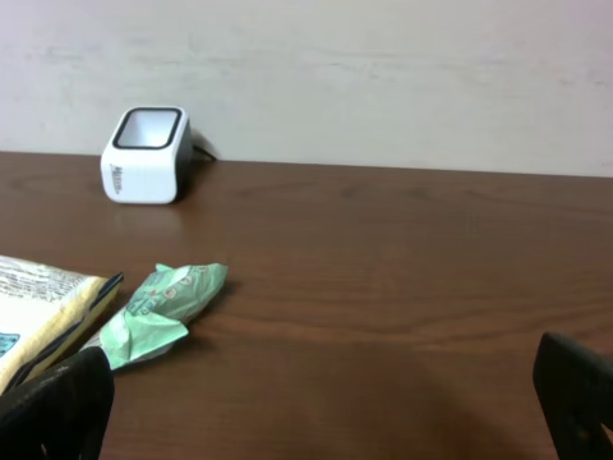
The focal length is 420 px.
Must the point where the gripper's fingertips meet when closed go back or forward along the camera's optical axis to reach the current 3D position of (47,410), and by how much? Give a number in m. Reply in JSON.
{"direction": "back", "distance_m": 0.022}

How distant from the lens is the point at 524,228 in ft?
1.490

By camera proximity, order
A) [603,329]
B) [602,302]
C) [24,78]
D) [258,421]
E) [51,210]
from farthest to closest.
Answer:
[24,78]
[51,210]
[602,302]
[603,329]
[258,421]

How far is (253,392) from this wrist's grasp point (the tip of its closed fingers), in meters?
0.199

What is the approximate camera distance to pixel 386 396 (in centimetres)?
27.3

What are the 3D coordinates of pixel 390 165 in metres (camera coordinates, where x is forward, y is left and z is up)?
(0.586, -0.119, 0.092)

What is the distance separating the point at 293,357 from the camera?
0.302m

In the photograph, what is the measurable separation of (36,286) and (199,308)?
121 mm

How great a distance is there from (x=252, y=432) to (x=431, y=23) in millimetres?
476

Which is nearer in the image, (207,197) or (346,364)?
(346,364)

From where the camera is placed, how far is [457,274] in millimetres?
385

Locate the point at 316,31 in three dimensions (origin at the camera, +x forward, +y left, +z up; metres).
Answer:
(0.506, -0.012, 0.244)

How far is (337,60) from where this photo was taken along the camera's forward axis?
0.521 m

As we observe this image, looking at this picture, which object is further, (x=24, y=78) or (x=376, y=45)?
(x=24, y=78)

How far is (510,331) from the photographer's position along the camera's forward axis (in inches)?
12.65

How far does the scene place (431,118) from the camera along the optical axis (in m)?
0.546

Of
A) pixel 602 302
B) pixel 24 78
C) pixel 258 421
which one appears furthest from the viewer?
pixel 24 78

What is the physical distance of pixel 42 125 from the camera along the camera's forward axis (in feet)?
1.991

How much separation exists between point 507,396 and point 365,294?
0.434 ft

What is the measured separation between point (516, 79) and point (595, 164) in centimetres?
17.1

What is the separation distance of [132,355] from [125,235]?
0.628 feet

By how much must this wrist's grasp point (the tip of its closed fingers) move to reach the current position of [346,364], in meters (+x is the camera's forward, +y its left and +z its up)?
(0.200, -0.027, -0.062)

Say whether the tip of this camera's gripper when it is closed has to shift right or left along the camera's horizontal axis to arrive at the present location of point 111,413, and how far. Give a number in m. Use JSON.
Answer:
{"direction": "left", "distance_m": 0.125}

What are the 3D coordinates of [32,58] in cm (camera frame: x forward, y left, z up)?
(55.8, 36.9, 23.1)

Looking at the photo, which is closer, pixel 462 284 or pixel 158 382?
pixel 158 382

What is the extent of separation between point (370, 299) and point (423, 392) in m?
0.095

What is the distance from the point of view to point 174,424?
0.842ft
